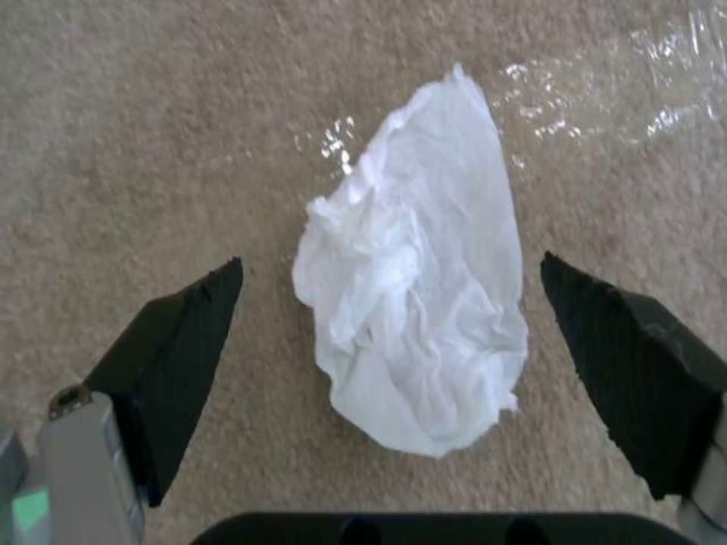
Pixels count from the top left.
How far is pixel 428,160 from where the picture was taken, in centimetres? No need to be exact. Roughly 15 centimetres.
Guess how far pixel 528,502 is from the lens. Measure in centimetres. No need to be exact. Roughly 15 centimetres.
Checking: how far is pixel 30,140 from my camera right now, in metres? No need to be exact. Roughly 0.15 metres.
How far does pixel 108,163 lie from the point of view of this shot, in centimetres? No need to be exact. Roughly 15 centimetres.
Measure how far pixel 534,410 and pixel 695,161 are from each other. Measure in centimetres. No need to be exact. Roughly 12 centimetres.
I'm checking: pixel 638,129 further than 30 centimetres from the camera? No.
